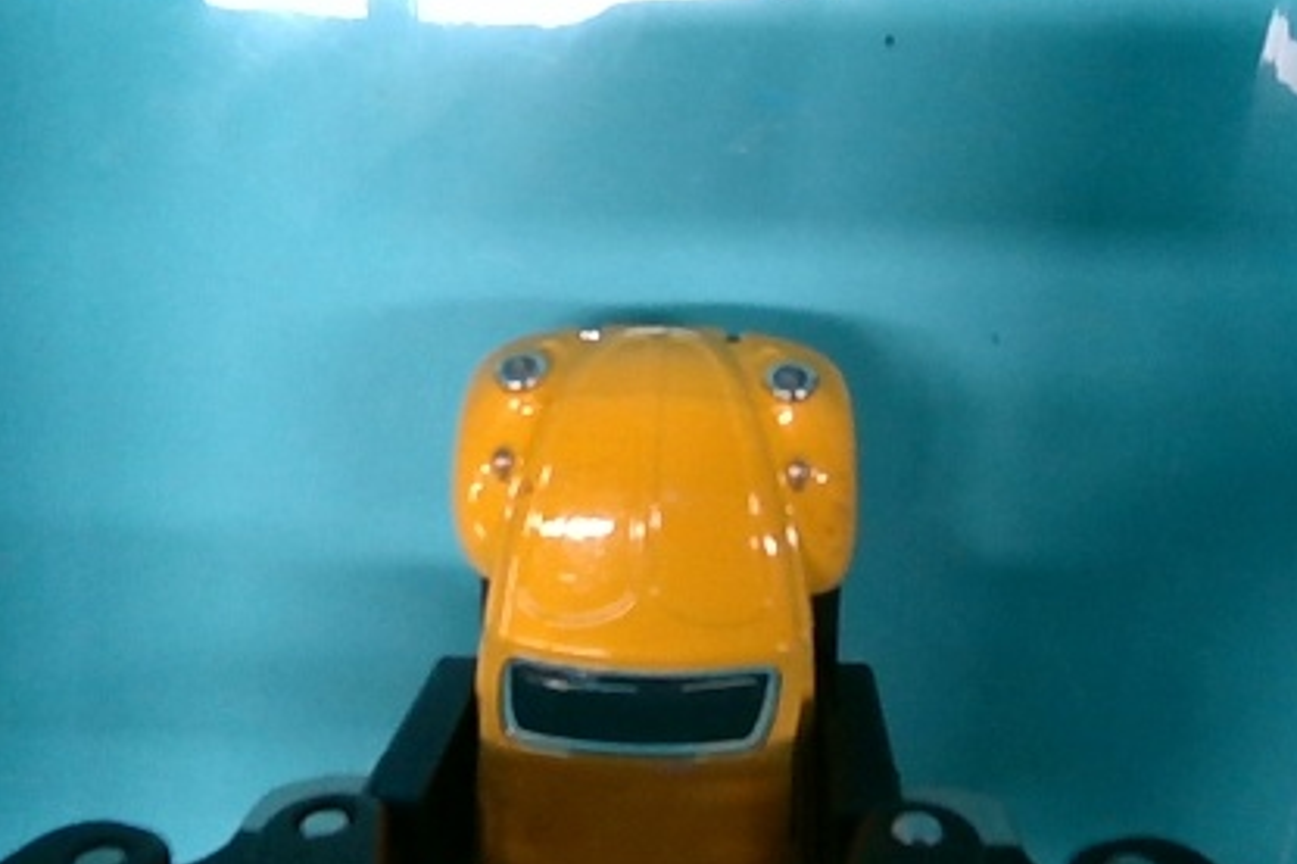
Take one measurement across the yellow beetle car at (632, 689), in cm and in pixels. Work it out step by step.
Actual size ≈ 3.7 cm
Endpoints: (478, 689), (812, 689)
Size in the image = 812 - 478 = 334 px
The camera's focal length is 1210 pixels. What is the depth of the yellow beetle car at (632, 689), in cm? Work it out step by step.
Depth = focal length * actual size / size in the image = 1210 * 3.7 / 334 = 13.4 cm
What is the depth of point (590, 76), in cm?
17.0
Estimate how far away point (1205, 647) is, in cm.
18.5
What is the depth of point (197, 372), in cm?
18.3
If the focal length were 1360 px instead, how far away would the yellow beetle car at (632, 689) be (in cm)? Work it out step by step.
Depth = focal length * actual size / size in the image = 1360 * 3.7 / 334 = 15.1 cm
